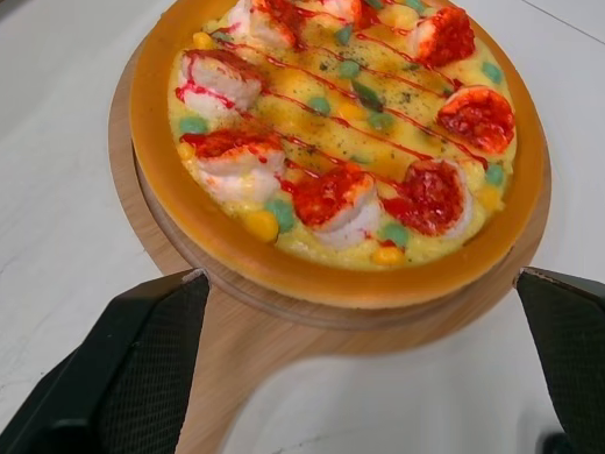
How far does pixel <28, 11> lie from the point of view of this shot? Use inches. 8 inches
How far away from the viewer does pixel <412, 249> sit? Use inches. 6 inches
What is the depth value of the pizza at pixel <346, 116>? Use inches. 7 inches
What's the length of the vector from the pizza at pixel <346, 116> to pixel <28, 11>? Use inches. 6 inches
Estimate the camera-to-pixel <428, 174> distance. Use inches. 6 inches
